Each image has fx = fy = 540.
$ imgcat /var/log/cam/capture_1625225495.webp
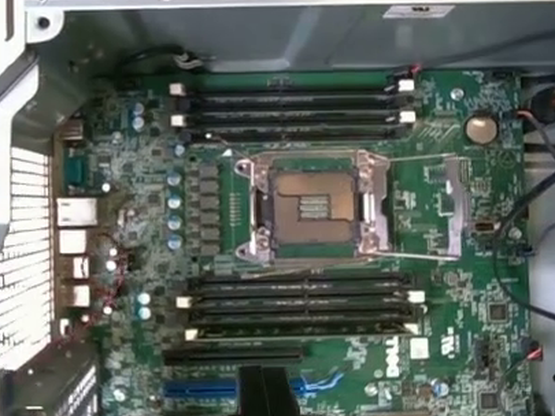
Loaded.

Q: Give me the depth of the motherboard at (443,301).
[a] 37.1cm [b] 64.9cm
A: a
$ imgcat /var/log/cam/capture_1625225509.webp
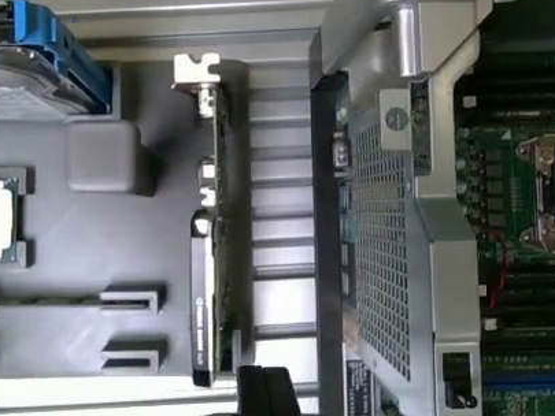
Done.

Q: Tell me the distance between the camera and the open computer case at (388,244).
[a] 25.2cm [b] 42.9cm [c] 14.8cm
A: a
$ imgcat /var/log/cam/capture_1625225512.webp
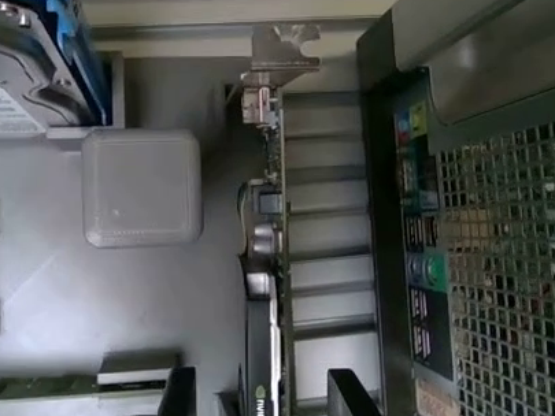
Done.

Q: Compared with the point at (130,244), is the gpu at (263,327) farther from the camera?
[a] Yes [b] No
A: a
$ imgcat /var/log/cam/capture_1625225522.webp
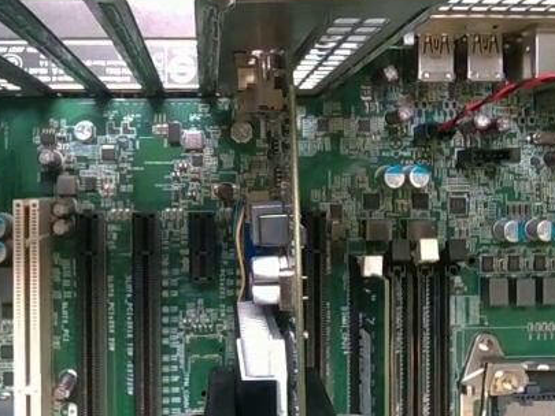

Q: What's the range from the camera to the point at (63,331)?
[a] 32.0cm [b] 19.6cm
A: b
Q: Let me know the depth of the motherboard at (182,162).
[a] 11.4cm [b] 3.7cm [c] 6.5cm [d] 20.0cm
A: d
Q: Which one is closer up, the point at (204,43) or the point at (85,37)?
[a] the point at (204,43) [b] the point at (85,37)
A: a
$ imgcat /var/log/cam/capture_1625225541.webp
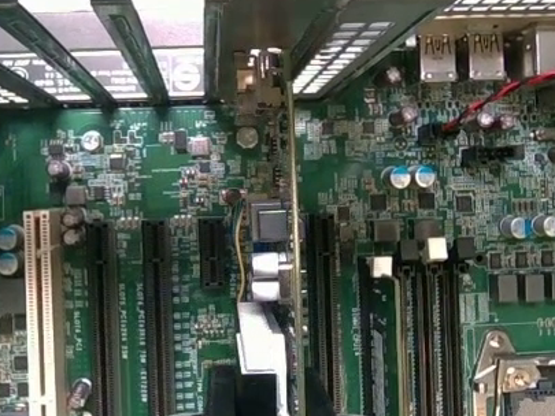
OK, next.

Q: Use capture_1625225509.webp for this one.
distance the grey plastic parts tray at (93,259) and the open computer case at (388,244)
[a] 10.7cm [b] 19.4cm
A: b
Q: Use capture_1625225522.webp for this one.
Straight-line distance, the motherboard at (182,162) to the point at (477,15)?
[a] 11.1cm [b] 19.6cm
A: a
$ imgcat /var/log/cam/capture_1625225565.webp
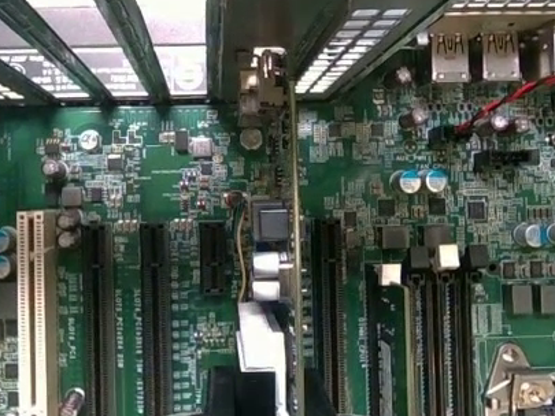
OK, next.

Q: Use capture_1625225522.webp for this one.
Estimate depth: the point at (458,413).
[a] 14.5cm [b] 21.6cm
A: b
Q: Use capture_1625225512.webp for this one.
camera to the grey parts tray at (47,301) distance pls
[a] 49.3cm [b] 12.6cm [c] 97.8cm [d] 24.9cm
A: d
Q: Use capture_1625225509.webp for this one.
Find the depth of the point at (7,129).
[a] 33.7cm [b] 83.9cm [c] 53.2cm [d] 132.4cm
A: a
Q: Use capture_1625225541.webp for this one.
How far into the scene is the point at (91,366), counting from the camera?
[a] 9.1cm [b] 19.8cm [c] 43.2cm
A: b
